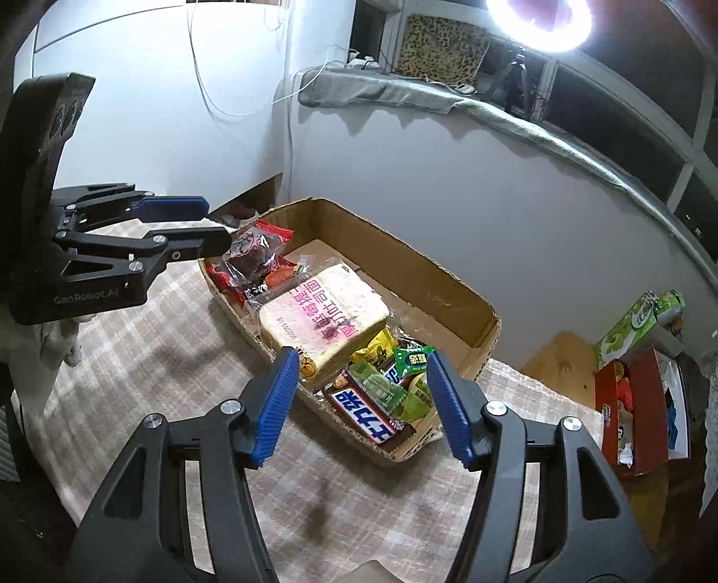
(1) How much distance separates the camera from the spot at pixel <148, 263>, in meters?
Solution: about 0.12 m
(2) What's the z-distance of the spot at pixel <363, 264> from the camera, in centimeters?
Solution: about 34 cm
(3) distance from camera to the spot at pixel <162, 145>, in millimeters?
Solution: about 421 mm
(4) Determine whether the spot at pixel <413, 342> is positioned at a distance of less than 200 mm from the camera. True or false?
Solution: false
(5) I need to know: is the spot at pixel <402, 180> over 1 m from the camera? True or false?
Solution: false
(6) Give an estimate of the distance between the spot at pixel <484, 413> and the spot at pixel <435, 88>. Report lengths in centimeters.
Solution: about 80 cm
